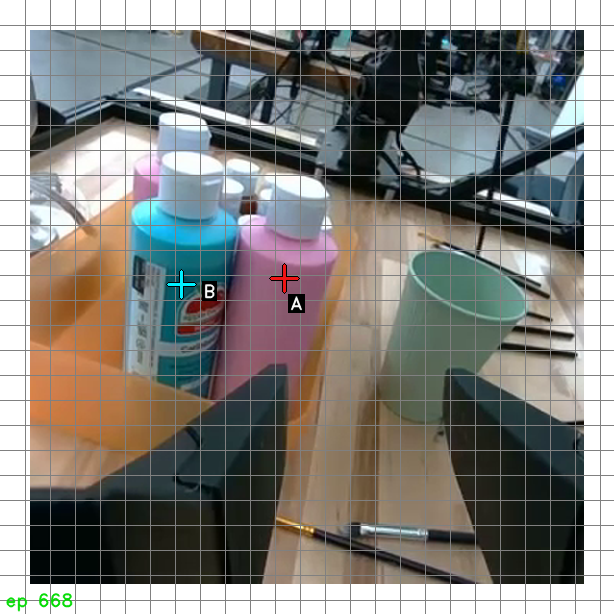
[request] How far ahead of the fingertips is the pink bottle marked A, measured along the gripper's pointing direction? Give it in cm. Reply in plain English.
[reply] Depth-wise, along the approach, the pink bottle marked A lies in front of the fingers by 12.6 centimeters.
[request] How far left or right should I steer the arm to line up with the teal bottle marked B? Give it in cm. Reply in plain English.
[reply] The side offset from the fingertips to the teal bottle marked B works out to 7.5 centimeters left.
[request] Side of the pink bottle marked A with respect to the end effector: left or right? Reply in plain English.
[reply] Relative to the end effector, the pink bottle marked A falls on the left.
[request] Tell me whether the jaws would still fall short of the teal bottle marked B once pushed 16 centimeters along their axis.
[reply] No.
